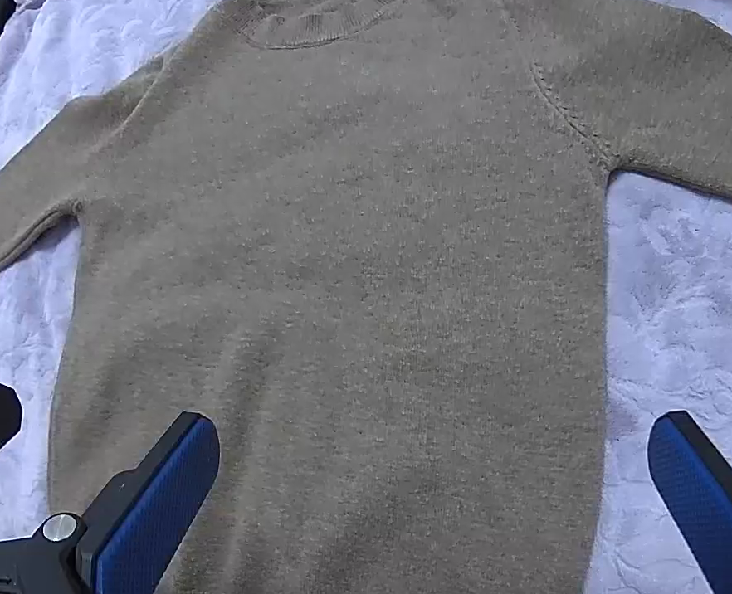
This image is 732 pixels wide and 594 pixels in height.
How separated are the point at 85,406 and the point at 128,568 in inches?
12.69

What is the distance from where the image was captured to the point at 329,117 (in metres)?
0.354

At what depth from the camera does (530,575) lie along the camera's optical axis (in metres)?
0.241

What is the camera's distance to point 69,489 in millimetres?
333

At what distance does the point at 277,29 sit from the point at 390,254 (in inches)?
9.23

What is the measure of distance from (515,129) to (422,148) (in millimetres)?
63

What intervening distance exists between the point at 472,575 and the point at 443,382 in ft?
0.372

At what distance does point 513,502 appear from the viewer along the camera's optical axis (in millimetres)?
257

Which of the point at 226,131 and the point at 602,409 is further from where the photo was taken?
the point at 226,131

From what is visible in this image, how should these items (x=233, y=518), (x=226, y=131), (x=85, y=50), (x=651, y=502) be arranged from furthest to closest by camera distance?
(x=85, y=50)
(x=226, y=131)
(x=233, y=518)
(x=651, y=502)

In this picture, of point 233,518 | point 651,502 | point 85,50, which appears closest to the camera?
point 651,502

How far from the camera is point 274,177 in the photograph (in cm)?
35.2

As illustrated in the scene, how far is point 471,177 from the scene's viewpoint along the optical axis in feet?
1.017

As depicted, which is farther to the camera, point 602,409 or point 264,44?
point 264,44

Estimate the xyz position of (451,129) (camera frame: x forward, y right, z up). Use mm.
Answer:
(323, 55, 111)

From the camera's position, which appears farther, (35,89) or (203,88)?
(35,89)

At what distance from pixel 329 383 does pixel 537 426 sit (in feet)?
0.403

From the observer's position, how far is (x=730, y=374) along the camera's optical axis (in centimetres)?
23.5

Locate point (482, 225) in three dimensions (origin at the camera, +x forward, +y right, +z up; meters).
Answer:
(0.301, 0.070, 0.043)

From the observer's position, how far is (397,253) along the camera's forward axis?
1.020 feet

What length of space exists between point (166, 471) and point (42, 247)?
43.6 centimetres

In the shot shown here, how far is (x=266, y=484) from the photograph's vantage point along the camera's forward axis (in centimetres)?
28.9

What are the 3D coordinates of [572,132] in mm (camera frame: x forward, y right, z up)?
(298, 131, 106)
